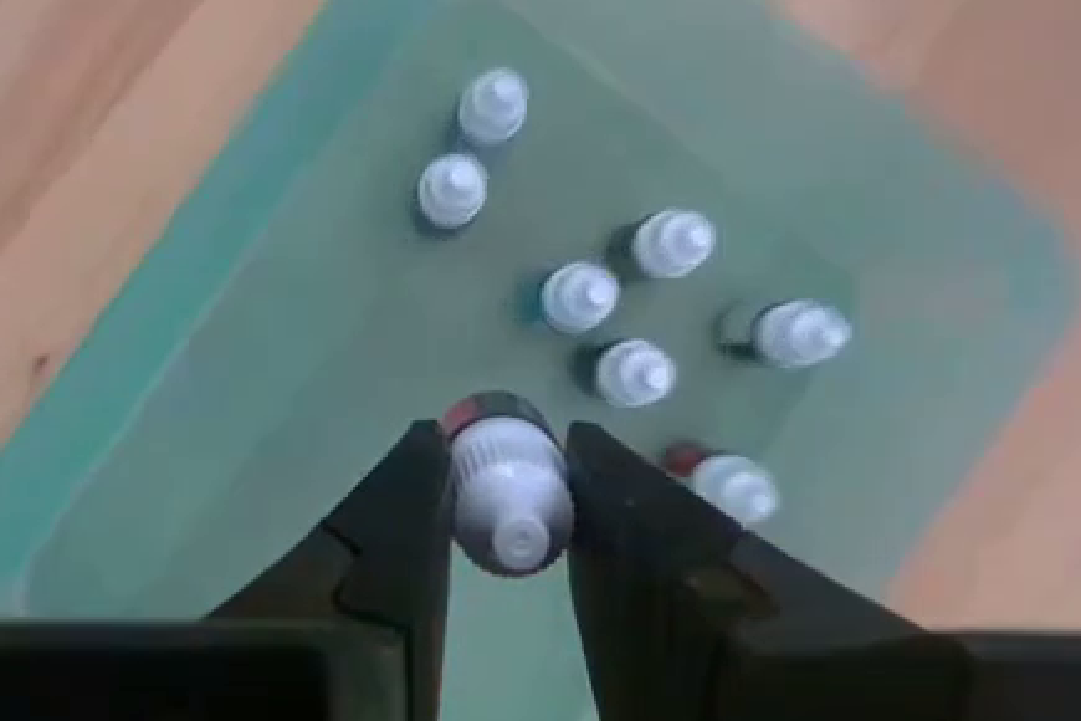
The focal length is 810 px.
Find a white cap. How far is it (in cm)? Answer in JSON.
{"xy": [508, 463], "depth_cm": 9.4}
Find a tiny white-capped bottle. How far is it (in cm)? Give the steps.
Location: (490, 113)
Endpoints: (493, 70), (493, 145)
Size in pixels = 145 - 70 = 75 px
True size ≈ 1.9 cm
Distance from the camera = focal length × true size / size in pixels = 810 × 1.9 / 75 = 20.5 cm
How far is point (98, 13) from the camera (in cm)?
24.2
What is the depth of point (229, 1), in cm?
24.5
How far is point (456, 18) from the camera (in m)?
0.250
